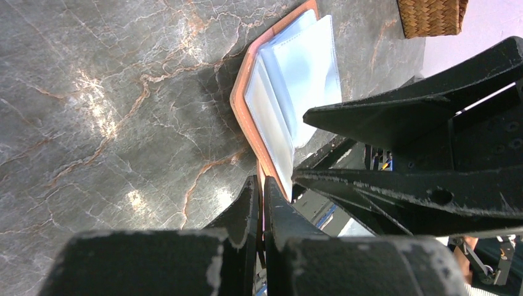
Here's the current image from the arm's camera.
* **lateral move to align with the woven tray at (431, 16):** Right: 0.258 m.
* **TCP advance needed to reach the woven tray at (431, 16):** 0.333 m.
